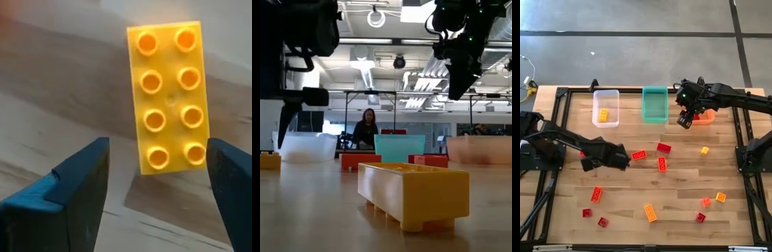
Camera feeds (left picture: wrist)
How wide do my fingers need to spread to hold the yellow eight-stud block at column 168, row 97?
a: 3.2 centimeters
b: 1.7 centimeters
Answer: a
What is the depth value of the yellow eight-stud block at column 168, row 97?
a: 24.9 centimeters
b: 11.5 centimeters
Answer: b
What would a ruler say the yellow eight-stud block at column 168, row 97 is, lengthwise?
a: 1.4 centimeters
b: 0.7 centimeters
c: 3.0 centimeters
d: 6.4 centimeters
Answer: d
